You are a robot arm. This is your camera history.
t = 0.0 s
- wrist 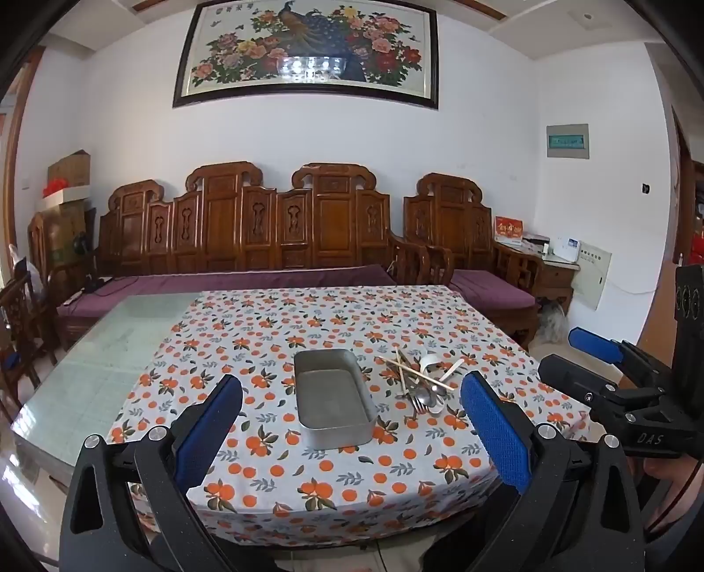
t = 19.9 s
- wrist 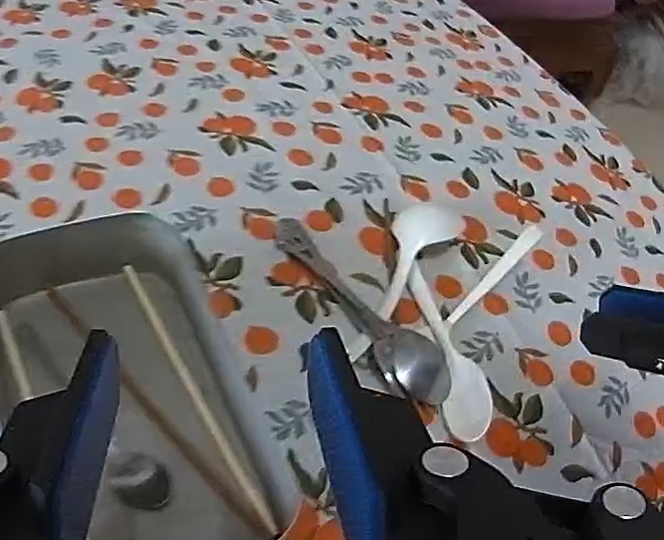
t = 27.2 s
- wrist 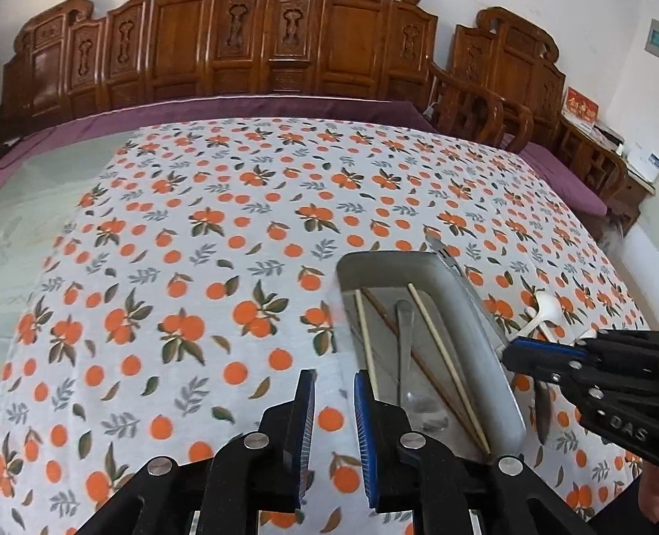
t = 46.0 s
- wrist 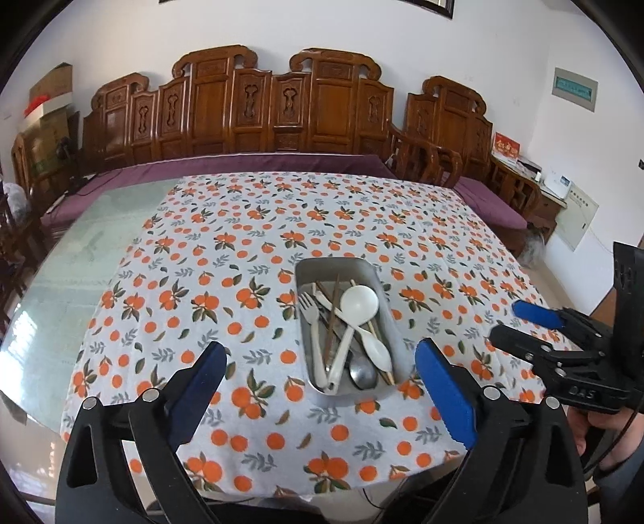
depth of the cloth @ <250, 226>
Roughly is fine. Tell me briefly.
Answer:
Maybe 0.5 metres.
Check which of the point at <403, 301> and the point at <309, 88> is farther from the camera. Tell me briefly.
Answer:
That's the point at <309, 88>.
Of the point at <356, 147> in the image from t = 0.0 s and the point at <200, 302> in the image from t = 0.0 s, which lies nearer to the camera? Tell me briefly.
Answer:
That would be the point at <200, 302> in the image from t = 0.0 s.
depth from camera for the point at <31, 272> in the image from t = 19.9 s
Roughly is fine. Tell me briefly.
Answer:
Estimated at 0.3 metres.
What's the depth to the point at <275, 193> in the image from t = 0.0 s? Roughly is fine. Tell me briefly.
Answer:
The point at <275, 193> in the image from t = 0.0 s sits about 1.5 metres away.
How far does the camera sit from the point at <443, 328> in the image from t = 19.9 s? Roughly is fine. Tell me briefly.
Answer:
0.4 metres from the camera.
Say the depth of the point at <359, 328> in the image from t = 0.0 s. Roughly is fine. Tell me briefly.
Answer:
It's roughly 0.7 metres from the lens.
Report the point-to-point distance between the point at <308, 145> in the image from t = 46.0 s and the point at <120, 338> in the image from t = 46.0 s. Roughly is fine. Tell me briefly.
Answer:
~1.3 metres
